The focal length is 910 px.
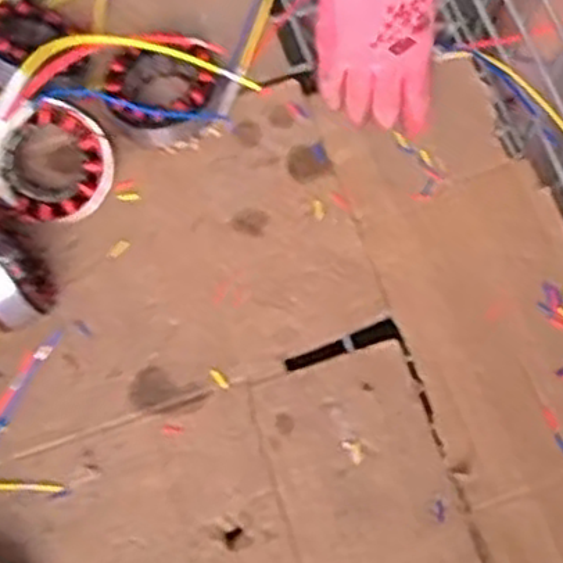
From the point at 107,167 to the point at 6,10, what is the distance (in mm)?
146

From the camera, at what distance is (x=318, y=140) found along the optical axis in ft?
2.255

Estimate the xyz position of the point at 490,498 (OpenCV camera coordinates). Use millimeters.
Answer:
(138, 143, 610)

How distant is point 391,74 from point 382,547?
308 millimetres

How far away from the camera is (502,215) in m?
0.672

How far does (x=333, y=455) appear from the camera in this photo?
623 mm

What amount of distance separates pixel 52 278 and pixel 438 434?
294mm

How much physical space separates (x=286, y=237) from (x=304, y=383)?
4.28 inches

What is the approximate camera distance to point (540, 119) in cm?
64.1

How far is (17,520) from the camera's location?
616 mm

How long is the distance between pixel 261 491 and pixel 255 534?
0.028 m

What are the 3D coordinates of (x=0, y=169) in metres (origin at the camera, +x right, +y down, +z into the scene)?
(-0.196, -0.078, 0.632)

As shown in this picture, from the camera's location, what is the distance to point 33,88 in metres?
0.610

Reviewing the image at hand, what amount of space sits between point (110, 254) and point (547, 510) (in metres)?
0.350

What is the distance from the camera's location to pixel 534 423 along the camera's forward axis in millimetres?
623

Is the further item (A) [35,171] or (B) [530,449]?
(A) [35,171]

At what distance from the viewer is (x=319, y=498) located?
616mm

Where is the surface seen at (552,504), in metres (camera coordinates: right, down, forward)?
(0.178, 0.146, 0.606)

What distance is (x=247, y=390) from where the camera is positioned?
0.637m
